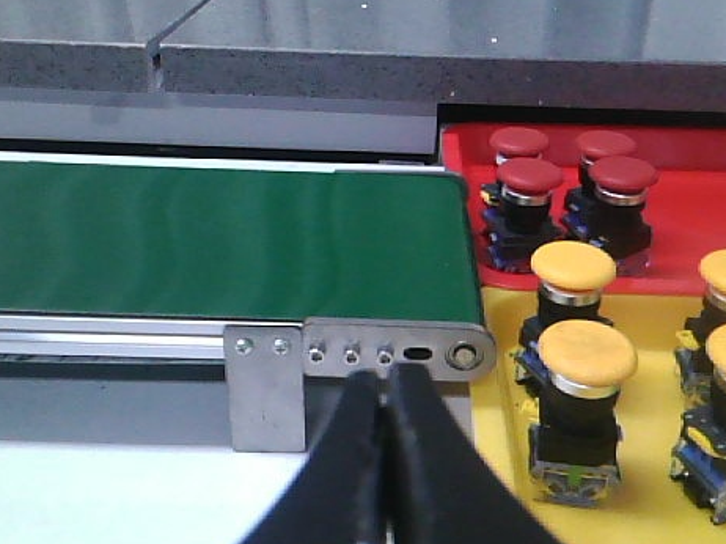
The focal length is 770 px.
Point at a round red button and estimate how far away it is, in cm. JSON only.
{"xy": [524, 175], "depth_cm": 44.0}
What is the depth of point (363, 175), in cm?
45.3
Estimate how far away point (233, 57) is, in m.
0.598
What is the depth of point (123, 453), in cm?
35.0
